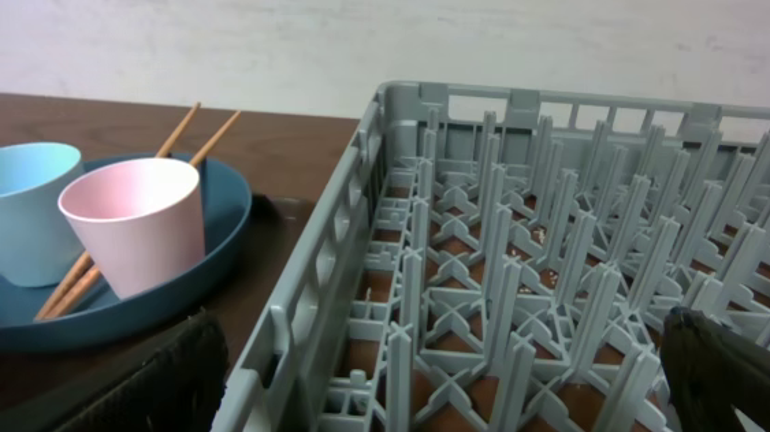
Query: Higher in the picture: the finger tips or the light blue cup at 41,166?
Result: the light blue cup at 41,166
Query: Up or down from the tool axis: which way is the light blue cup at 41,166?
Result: down
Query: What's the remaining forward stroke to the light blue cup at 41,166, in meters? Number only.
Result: 0.217
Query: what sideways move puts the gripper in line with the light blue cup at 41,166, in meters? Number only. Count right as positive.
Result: -0.281
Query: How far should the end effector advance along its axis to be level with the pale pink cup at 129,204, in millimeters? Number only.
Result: 197
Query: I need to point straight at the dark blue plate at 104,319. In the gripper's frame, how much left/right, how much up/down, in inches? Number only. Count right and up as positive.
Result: (-7.4, -4.0)
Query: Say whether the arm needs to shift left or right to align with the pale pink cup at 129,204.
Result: left
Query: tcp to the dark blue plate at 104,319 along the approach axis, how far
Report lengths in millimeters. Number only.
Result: 122
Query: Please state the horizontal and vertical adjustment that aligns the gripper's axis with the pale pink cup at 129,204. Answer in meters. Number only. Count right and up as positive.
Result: (-0.211, -0.066)
